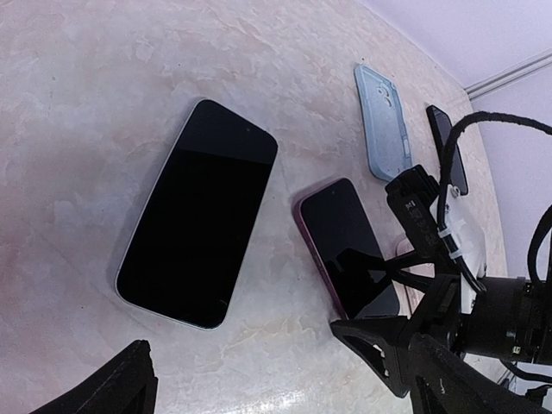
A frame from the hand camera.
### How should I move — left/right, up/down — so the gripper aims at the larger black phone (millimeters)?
left by 49, up by 2

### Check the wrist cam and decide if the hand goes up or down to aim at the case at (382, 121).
up

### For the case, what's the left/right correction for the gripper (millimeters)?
right by 126

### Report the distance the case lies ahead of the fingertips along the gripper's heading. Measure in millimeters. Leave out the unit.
287

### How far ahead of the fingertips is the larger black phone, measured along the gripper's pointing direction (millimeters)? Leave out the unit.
99

